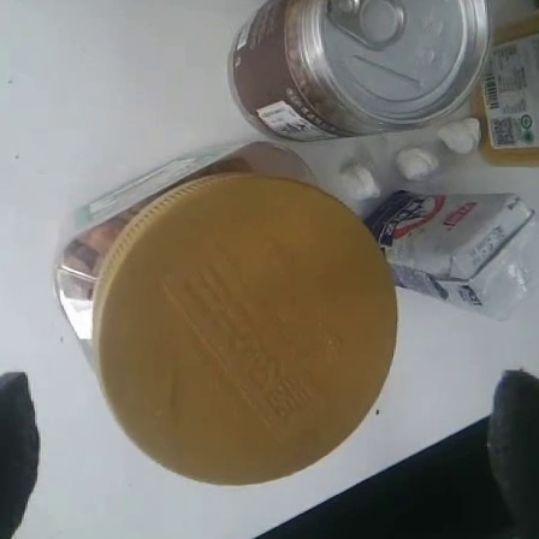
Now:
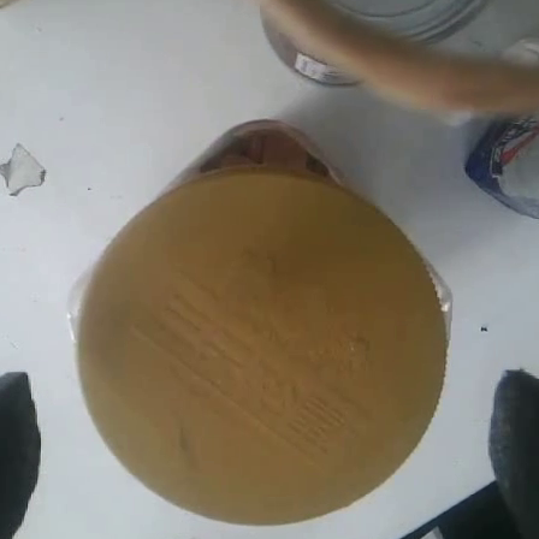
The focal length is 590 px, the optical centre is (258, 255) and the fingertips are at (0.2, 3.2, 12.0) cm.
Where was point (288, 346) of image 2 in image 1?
[284, 330]
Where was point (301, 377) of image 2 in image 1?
[286, 358]
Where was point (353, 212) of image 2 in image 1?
[357, 235]
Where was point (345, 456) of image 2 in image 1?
[300, 431]
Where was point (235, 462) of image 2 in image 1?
[212, 422]
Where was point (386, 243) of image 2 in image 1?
[373, 266]
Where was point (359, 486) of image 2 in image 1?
[301, 459]
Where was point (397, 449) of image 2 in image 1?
[339, 432]
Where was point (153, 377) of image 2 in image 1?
[167, 333]
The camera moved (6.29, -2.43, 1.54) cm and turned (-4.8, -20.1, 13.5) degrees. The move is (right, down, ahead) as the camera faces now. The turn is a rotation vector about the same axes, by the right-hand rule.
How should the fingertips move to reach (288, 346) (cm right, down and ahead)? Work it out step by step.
In image 1: (284, 330)
Lens distortion: small
Corrected for the turn = (284, 330) rotated by (4.8, 20.1, -13.5) degrees = (514, 250)
Disparity in x = 514 − 288 = 226 px
Pixels from centre = 514 − 258 = 256 px
Depth = (focal length × move right − pixels from centre × move ahead) ÷ disparity = (590 × 6.29 − 256 × 1.54) ÷ 226 = (3711.1 − 394.24) ÷ 226 = 3316.86 ÷ 226 = 14.7 cm
Right of the camera = (x − centre x) × depth ÷ focal length = (288 − 258) × 14.7 ÷ 590 = 0.7 cm
Down from the camera = (y − centre y) × depth ÷ focal length = (346 − 255) × 14.7 ÷ 590 = 2.3 cm
From the fingertips = (right, down, depth) − fingertips = (0.7, 2.3, 14.7) − (0.2, 3.2, 12.0) = (0.5, -0.9, 2.7) cm
Between the fingers? no
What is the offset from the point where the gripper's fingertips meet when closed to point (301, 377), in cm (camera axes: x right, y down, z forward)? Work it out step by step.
In image 1: (286, 358)
Lens distortion: small
Corrected for the turn = (286, 358) rotated by (4.8, 20.1, -13.5) degrees = (523, 279)
Disparity in x = 523 − 301 = 222 px
Pixels from centre = 523 − 258 = 265 px
Depth = (focal length × move right − pixels from centre × move ahead) ÷ disparity = (590 × 6.29 − 265 × 1.54) ÷ 222 = (3711.1 − 408.1) ÷ 222 = 3303 ÷ 222 = 14.9 cm
Right of the camera = (x − centre x) × depth ÷ focal length = (301 − 258) × 14.9 ÷ 590 = 1.1 cm
Down from the camera = (y − centre y) × depth ÷ focal length = (377 − 255) × 14.9 ÷ 590 = 3.1 cm
From the fingertips = (right, down, depth) − fingertips = (1.1, 3.1, 14.9) − (0.2, 3.2, 12.0) = (0.9, -0.1, 2.9) cm
Between the fingers? no
